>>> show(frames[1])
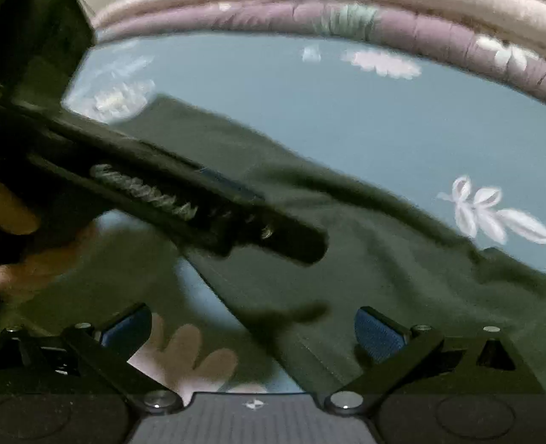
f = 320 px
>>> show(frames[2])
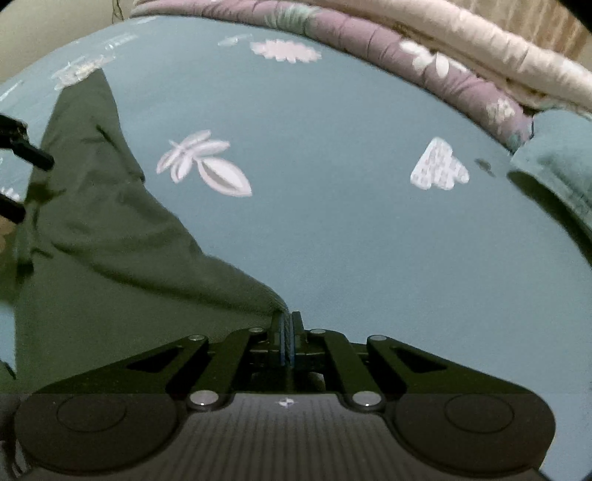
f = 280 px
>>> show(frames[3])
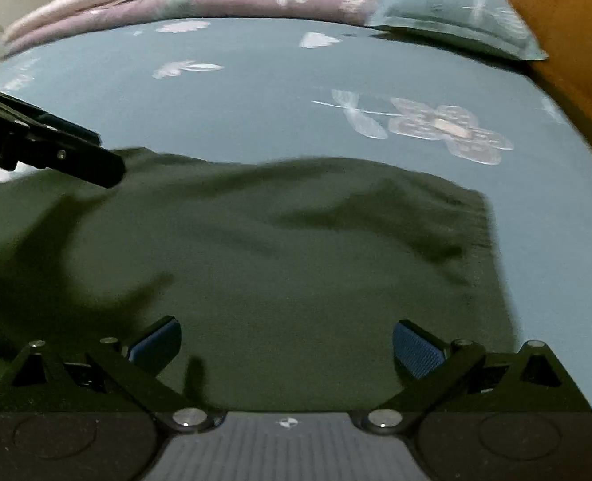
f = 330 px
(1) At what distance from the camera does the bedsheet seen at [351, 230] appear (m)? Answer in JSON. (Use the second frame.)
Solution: {"value_m": 0.232}
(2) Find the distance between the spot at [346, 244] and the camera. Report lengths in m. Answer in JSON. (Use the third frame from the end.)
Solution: {"value_m": 0.195}
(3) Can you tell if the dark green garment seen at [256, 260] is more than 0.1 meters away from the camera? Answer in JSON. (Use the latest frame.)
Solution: {"value": true}
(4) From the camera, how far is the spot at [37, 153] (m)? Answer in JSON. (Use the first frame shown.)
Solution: {"value_m": 0.091}
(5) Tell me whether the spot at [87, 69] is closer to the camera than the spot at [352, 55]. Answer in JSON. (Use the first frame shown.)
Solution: {"value": false}
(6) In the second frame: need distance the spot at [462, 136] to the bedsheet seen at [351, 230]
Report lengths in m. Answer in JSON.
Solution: {"value_m": 0.322}
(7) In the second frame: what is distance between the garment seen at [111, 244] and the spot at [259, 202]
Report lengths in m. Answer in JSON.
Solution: {"value_m": 0.128}
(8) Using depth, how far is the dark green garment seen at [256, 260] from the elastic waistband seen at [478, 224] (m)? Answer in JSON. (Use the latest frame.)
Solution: {"value_m": 0.147}
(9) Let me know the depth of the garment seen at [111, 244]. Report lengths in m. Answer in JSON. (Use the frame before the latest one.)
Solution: {"value_m": 0.167}
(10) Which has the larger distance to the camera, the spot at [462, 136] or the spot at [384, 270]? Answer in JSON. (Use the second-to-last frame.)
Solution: {"value": "spot at [462, 136]"}
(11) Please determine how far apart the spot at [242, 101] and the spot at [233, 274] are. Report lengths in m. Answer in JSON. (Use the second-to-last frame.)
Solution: {"value_m": 0.272}
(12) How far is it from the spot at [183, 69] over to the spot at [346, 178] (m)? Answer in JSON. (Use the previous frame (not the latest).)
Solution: {"value_m": 0.366}
